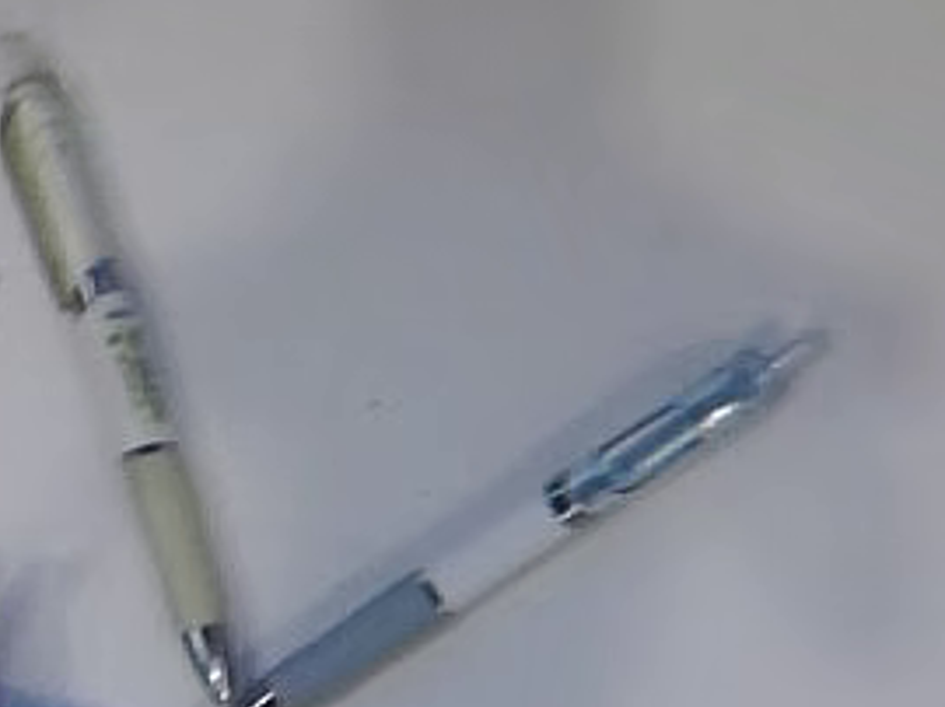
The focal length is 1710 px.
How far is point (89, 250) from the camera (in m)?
0.360
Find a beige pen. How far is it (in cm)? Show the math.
Location: (43, 152)
Edge pixels: (7, 41), (230, 697)
Apparent size = sqrt((230 - 7)**2 + (697 - 41)**2) = 693 px
True size ~ 15.1 cm
Distance = focal length * true size / apparent size = 1710 * 15.1 / 693 = 37.3 cm
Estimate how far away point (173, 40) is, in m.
0.370
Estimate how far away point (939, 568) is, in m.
0.354
